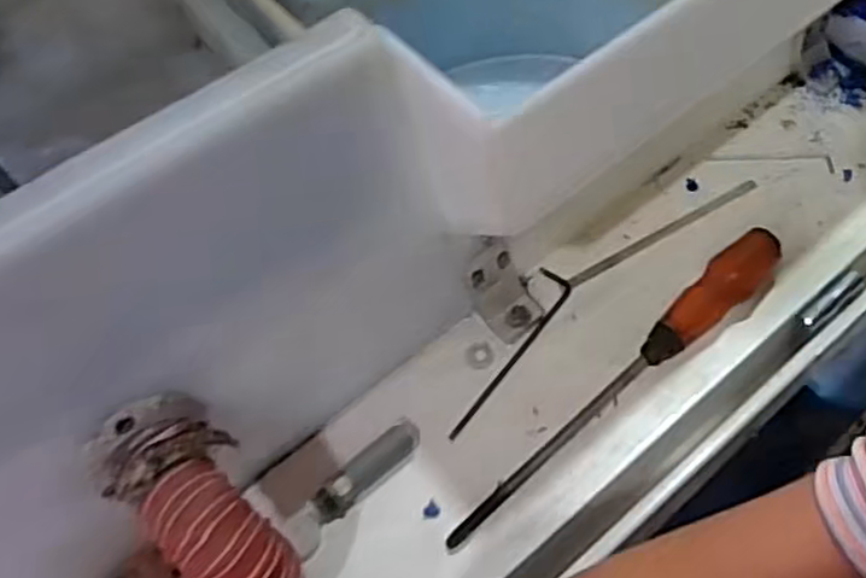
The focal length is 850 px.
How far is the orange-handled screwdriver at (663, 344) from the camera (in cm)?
56.2
